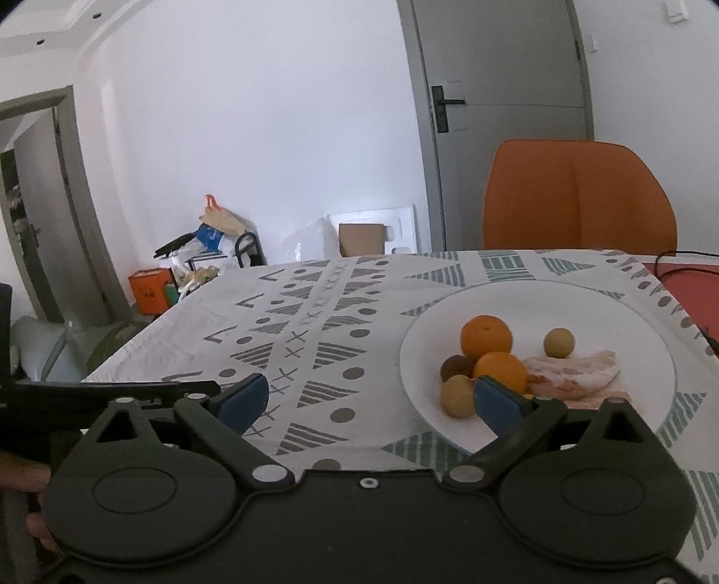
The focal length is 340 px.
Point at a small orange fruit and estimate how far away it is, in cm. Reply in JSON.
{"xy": [485, 333], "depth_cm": 23.7}
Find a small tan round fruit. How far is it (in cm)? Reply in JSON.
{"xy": [560, 339], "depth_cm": 23.2}
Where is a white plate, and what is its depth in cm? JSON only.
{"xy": [533, 307], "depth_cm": 27.8}
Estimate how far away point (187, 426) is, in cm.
7.0
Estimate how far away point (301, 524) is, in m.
0.044
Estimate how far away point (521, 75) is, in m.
1.204
